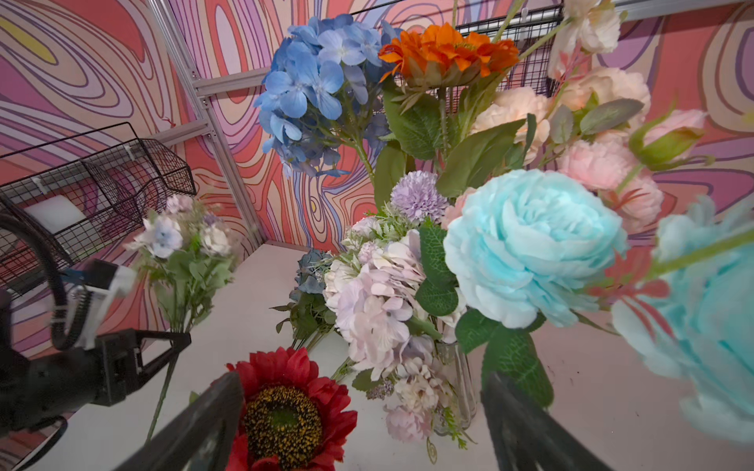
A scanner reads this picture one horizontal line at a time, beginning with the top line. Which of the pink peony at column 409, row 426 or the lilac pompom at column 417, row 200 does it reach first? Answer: the lilac pompom
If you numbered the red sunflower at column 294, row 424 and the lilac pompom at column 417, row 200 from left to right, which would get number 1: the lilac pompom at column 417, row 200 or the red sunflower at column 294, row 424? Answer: the red sunflower
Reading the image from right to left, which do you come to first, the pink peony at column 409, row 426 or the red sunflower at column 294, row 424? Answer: the pink peony
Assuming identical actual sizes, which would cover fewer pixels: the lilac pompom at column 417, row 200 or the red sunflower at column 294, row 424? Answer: the lilac pompom
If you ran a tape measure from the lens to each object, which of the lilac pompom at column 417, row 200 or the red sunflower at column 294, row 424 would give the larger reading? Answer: the lilac pompom
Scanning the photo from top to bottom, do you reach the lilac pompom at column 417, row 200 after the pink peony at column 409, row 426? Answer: no
